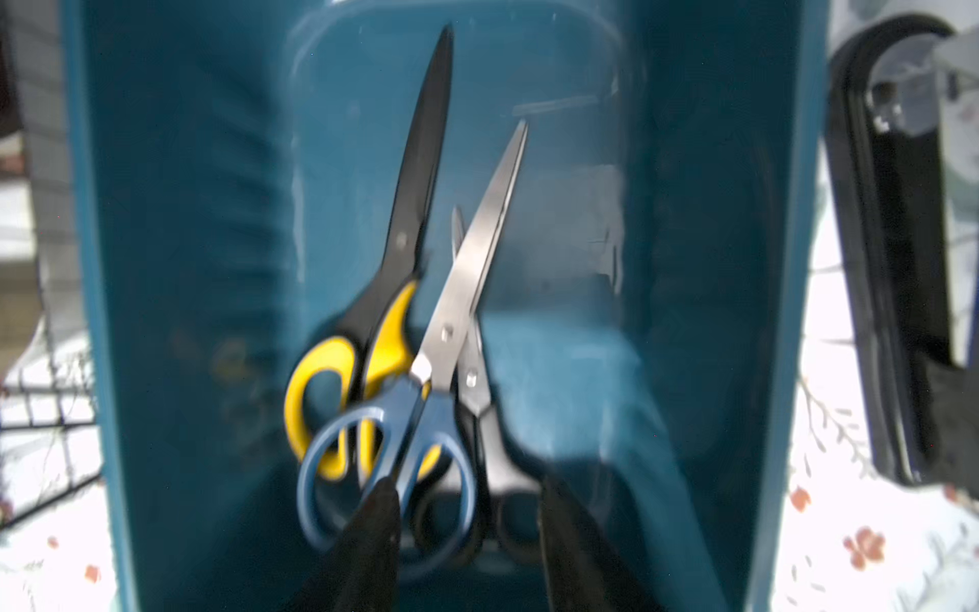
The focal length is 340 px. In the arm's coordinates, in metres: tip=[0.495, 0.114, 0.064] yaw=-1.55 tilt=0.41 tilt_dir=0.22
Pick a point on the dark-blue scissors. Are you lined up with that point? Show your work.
Dark-blue scissors: pixel (413, 417)
Spot straight below the gripper: (498, 430)
Offset right in the image ≈ -0.032 m
Offset up in the image ≈ 0.007 m
Image right, in the arm's axes = (cos(yaw), sin(yaw)) = (cos(-1.55), sin(-1.55)) = (0.021, -1.000)
Image up, in the arm's axes = (-sin(yaw), cos(yaw)) = (1.000, 0.021)
Move = offset right * image right + offset up * image up = -0.032 * (0.021, -1.000) + 0.007 * (1.000, 0.021) = (0.006, 0.032) m
Goal = tip + move = (0.495, 0.114) + (0.006, 0.032) = (0.501, 0.146) m
Distance to move = sqrt(0.006^2 + 0.032^2) = 0.033 m
Lined up (within 0.02 m)? 0.033 >= 0.02, so no
